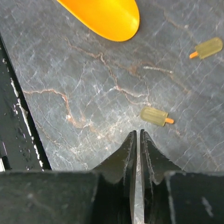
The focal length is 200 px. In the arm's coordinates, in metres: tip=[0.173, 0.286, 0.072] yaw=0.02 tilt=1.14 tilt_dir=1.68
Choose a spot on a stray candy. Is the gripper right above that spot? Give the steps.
Stray candy: at (154, 116)
Going straight down, the gripper lands at: (150, 143)
Error right in the image ≈ 0.005 m
Error up in the image ≈ 0.028 m
Image right, in the arm's axes = (cos(yaw), sin(yaw)) = (cos(0.02), sin(0.02)) = (1.000, 0.020)
Image up, in the arm's axes = (-sin(yaw), cos(yaw)) = (-0.020, 1.000)
Move = error right × image right + error up × image up = 0.005 × (1.000, 0.020) + 0.028 × (-0.020, 1.000) = (0.004, 0.028) m
Target = tip + move = (0.173, 0.286) + (0.004, 0.028) = (0.177, 0.314) m
Distance to move = √(0.004² + 0.028²) = 0.028 m
Lined up (within 0.02 m)? 0.028 ≥ 0.02, so no
